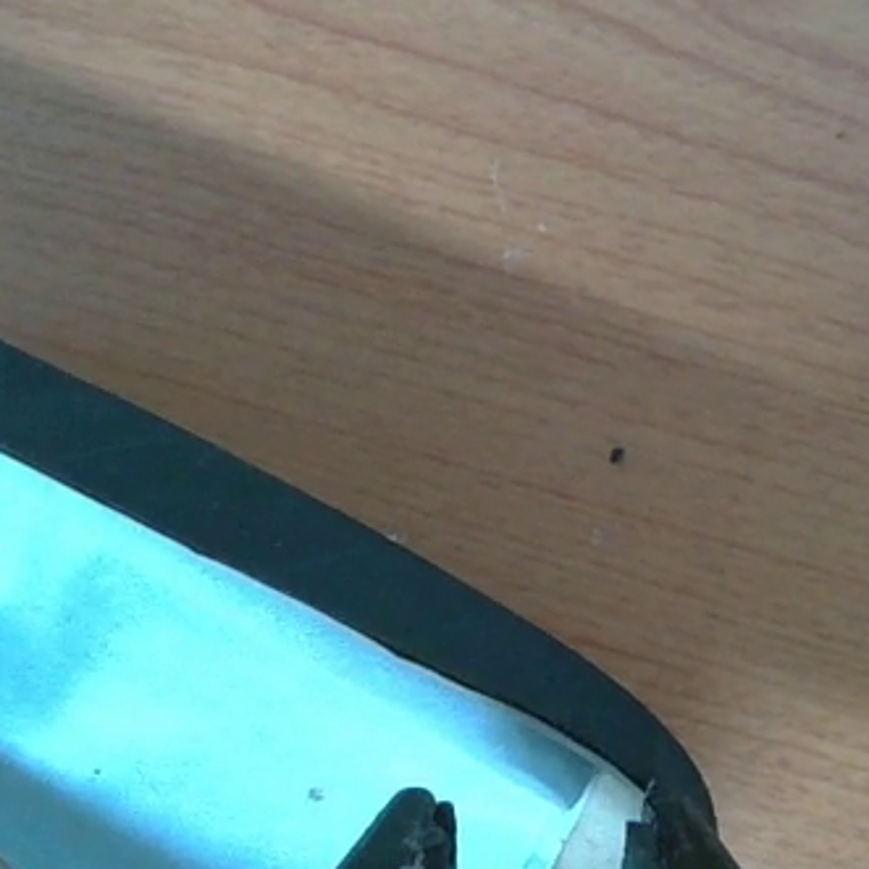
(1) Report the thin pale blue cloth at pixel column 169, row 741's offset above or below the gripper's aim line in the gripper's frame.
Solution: 0.022 m down.
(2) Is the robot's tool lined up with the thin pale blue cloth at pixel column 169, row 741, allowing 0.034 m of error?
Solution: No.
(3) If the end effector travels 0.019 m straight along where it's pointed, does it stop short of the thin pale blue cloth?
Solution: Yes.
